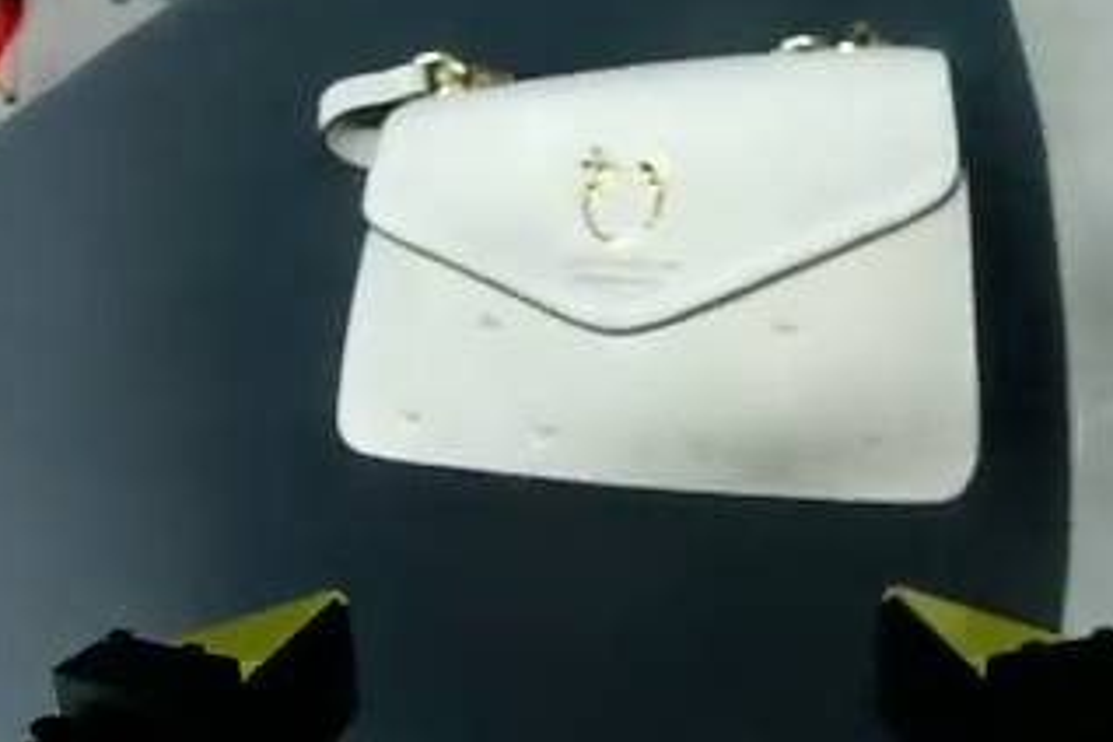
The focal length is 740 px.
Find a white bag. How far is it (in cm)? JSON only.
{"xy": [656, 278], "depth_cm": 20.2}
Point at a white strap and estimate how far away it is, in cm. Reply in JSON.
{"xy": [351, 106], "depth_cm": 26.8}
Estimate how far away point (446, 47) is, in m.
0.315
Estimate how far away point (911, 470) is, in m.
0.177
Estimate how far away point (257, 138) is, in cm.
35.9
